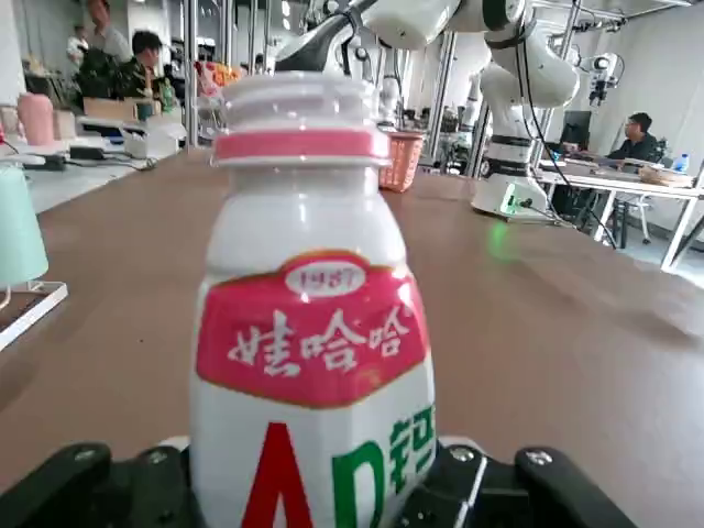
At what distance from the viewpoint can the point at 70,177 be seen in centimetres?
100.7

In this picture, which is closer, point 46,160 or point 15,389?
point 15,389

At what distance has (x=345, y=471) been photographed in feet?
0.255

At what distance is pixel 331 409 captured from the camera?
0.248 feet

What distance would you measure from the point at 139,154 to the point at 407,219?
3.063 feet

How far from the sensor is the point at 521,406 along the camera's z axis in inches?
15.26

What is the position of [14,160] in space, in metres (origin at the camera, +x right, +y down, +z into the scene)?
(-0.885, -0.287, 1.104)

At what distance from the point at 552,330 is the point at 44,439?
53.1 cm

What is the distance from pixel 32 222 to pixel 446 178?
5.125 ft

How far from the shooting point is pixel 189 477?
91 mm

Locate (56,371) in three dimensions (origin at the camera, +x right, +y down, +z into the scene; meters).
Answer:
(-0.248, 0.084, 0.353)

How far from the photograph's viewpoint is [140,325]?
1.428ft

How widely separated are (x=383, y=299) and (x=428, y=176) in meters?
1.730

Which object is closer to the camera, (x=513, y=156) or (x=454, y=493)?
(x=454, y=493)

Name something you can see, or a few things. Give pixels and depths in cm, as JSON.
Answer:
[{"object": "bottle", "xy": [314, 331], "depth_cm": 7.4}]

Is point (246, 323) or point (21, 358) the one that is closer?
point (246, 323)

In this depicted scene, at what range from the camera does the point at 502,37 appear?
91.1cm

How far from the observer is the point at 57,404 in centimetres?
31.9
